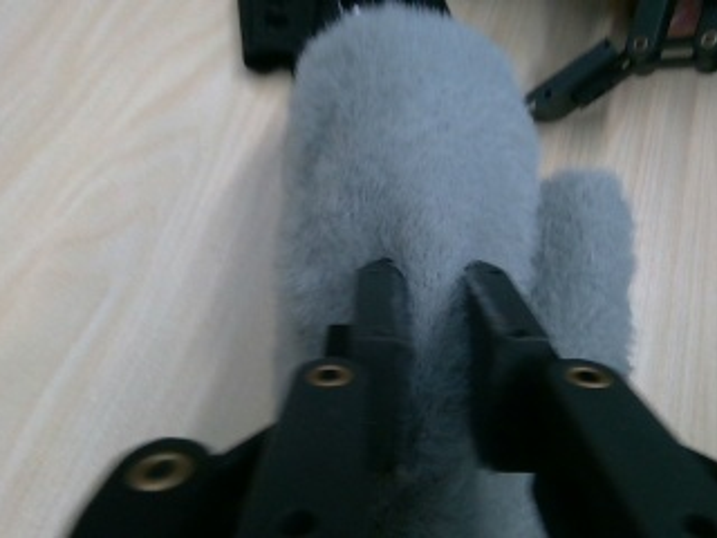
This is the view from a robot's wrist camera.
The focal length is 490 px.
**Question:** Give me the range from the camera to point <677, 317>. [cm]
**Answer:** 18.6cm

**Question:** What's the distance to the top mitten at pixel <411, 169> from the camera position, in cm?
**Answer:** 12.0cm

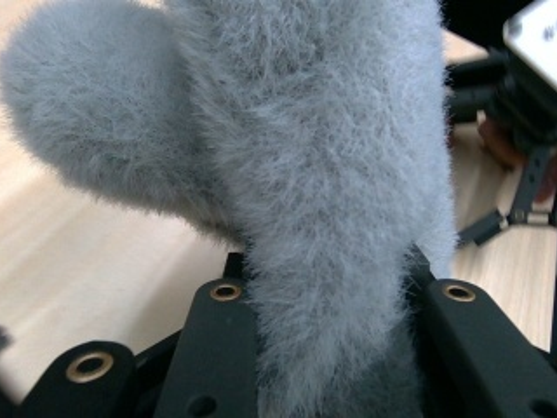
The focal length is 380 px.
**Question:** Give me the range from the camera to the mitten at pixel <326, 201>. [cm]
**Answer:** 6.9cm

**Question:** What's the distance to the wooden table at pixel <47, 235> from the camera position, in cm?
**Answer:** 20.8cm

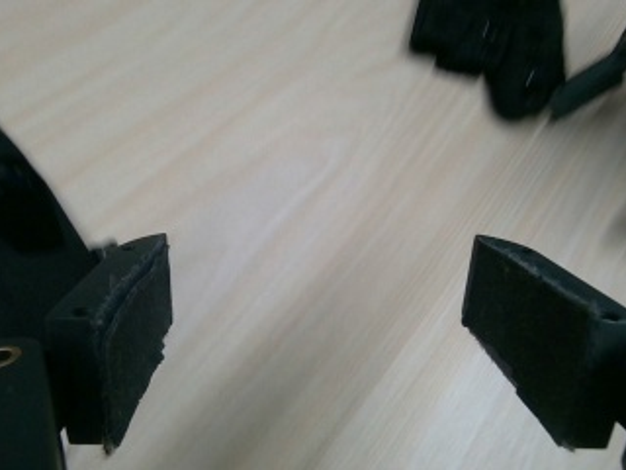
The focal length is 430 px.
**Question:** Give me the range from the camera to the desk at pixel <288, 196>. [cm]
**Answer:** 21.2cm

**Question:** What's the distance to point <613, 173> from the camera position, in cm?
**Answer:** 24.6cm

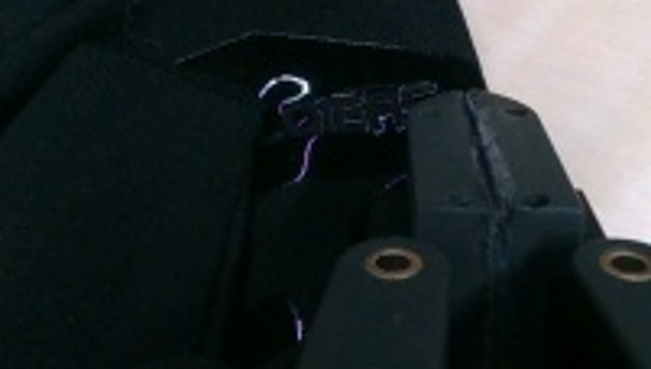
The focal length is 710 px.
**Question:** Give me the range from the camera to point <629, 108>. [cm]
**Answer:** 12.3cm

**Question:** What's the distance to point <594, 37> from the camera position, in cm?
**Answer:** 12.6cm

